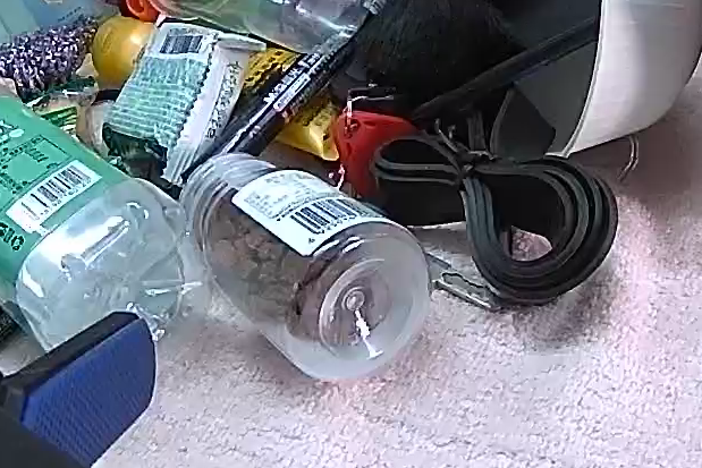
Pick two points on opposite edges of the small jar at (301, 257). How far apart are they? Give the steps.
Actual size ≈ 4.7 cm
Edges: (246, 319), (354, 200)
Size in pixels = √((354 − 246)² + (319 − 200)²) = 161 px
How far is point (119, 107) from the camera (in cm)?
33.2
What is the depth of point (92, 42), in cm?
39.6
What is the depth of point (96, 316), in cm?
22.5
